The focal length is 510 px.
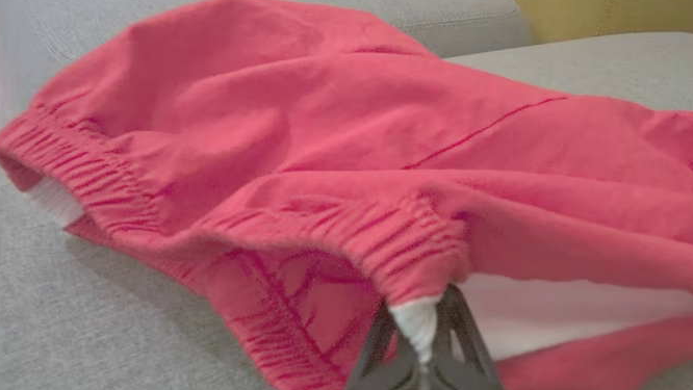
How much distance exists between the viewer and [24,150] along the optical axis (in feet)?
0.585

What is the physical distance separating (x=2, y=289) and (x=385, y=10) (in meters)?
0.468

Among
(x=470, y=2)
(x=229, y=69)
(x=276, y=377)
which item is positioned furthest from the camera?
(x=470, y=2)

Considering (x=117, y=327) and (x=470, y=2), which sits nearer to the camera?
(x=117, y=327)

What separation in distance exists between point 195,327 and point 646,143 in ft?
0.628

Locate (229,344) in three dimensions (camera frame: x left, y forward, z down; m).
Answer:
(0.036, 0.158, 0.046)

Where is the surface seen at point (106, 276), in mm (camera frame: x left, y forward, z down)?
(81, 183, 28)

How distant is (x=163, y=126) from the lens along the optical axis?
19.9cm

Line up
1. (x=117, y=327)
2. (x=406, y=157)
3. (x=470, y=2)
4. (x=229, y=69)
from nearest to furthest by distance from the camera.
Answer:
(x=117, y=327), (x=406, y=157), (x=229, y=69), (x=470, y=2)

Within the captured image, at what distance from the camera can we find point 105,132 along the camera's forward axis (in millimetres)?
188

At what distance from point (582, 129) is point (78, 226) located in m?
0.192

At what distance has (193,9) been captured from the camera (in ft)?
0.718

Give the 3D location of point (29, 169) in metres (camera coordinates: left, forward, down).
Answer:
(0.106, 0.187, -0.008)

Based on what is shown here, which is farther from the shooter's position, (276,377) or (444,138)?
(444,138)

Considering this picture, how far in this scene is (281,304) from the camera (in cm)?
15.0

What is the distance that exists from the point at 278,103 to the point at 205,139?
0.100 feet

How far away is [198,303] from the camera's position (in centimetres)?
17.1

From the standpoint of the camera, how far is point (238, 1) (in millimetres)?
228

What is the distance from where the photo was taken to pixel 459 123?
0.630 feet

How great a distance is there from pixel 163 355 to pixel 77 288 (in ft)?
0.147

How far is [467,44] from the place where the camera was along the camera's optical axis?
0.593 metres

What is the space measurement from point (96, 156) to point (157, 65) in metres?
0.049
